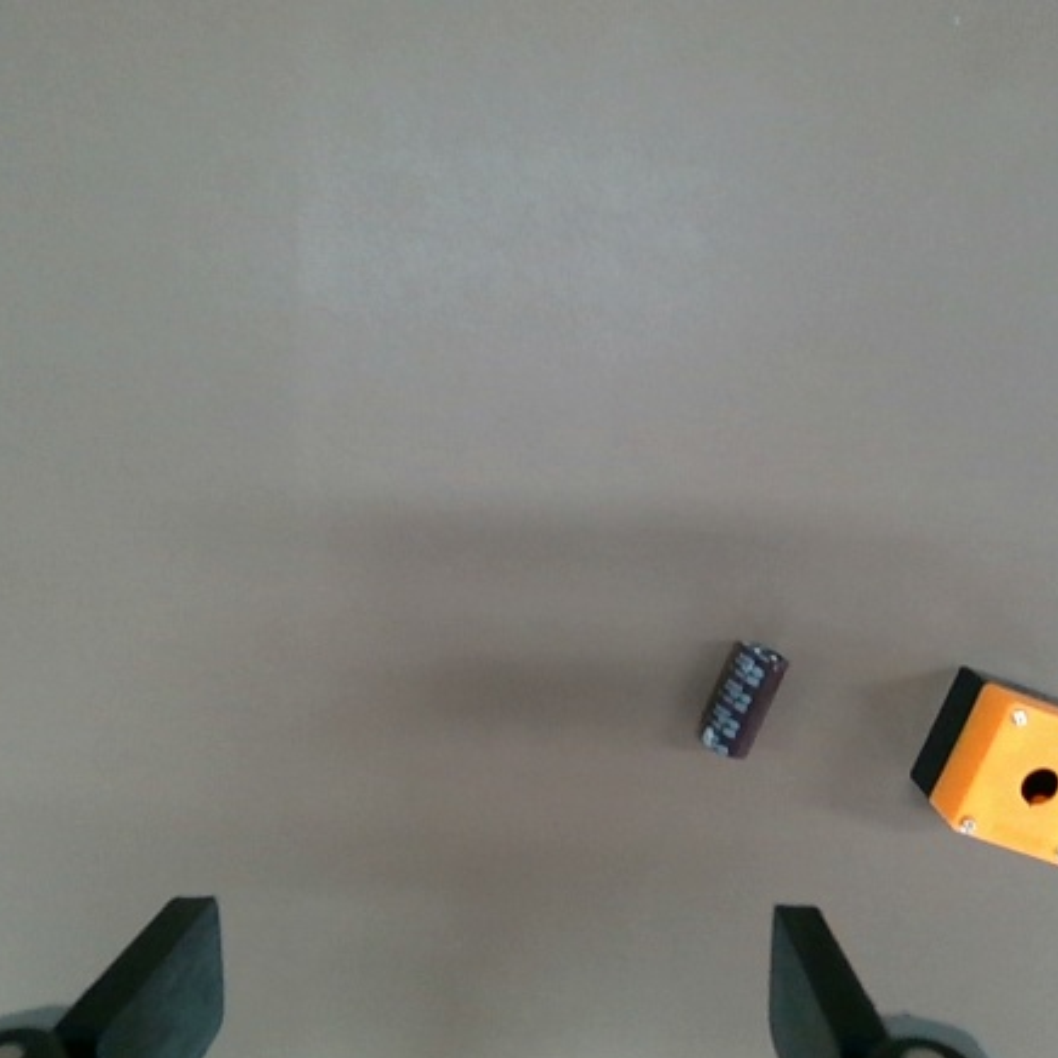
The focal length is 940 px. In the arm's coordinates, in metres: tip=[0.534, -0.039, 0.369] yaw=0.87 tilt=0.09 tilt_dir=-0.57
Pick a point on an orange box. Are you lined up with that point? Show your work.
Orange box: pixel (1015, 765)
Going straight down, the gripper lands at: (532, 557)
Offset right in the picture ≈ 0.255 m
Offset up in the picture ≈ -0.107 m
Picture right, in the arm's axes = (cos(yaw), sin(yaw)) = (cos(0.87), sin(0.87)) = (0.645, 0.764)
Picture up, in the arm's axes = (-sin(yaw), cos(yaw)) = (-0.764, 0.645)
Move = offset right · picture right + offset up · picture up = 0.255 · (0.645, 0.764) + (-0.107) · (-0.764, 0.645) = (0.246, 0.126) m
Goal = tip + move = (0.534, -0.039) + (0.246, 0.126) = (0.780, 0.087) m
Length of the move = √(0.246² + 0.126²) = 0.276 m
Lined up (within 0.02 m)? 0.276 ≥ 0.02, so no
